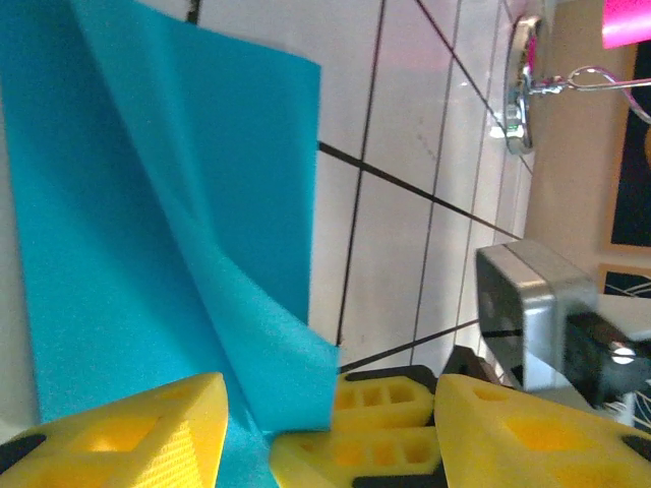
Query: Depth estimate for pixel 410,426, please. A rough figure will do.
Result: 6 in from the camera.
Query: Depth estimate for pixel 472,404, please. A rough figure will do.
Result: 3 in from the camera.
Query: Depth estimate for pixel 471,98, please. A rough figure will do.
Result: 12 in from the camera.
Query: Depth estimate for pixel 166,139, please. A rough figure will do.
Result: 4 in from the camera.
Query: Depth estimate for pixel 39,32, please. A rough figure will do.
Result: 3 in from the camera.
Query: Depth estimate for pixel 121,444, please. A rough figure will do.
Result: 3 in from the camera.
